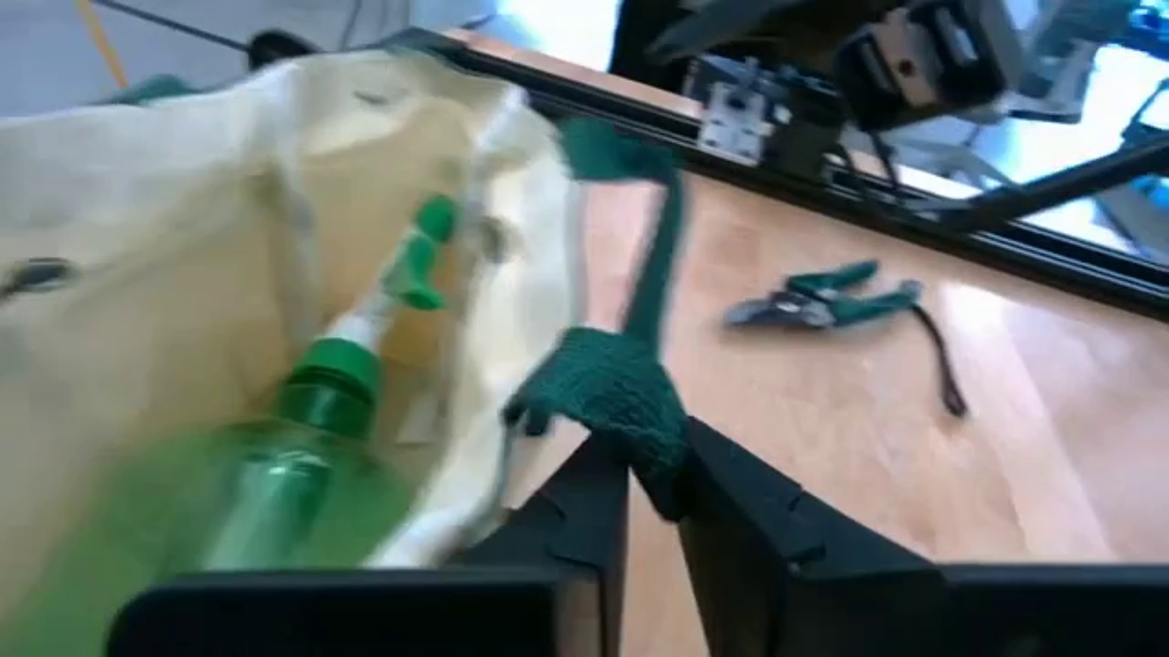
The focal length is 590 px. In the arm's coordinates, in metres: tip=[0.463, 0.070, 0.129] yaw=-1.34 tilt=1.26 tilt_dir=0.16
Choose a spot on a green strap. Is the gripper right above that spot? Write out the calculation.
Green strap: at (625, 387)
Going straight down, the gripper lands at: (644, 437)
Gap right in the picture ≈ -0.007 m
Gap up in the picture ≈ -0.005 m (measured parallel to the ground, though from here the point appears above the landing spot)
Picture right, in the arm's axes = (cos(yaw), sin(yaw)) = (cos(-1.34), sin(-1.34)) = (0.229, -0.973)
Picture up, in the arm's axes = (-sin(yaw), cos(yaw)) = (0.973, 0.229)
Move = gap right × picture right + gap up × picture up = -0.007 × (0.229, -0.973) + (-0.005) × (0.973, 0.229) = (-0.006, 0.006) m
Target = tip + move = (0.463, 0.070) + (-0.006, 0.006) = (0.457, 0.076) m
Length of the move = √((-0.006)² + 0.006²) = 0.008 m
Lined up (within 0.02 m)? 0.008 < 0.02, so yes
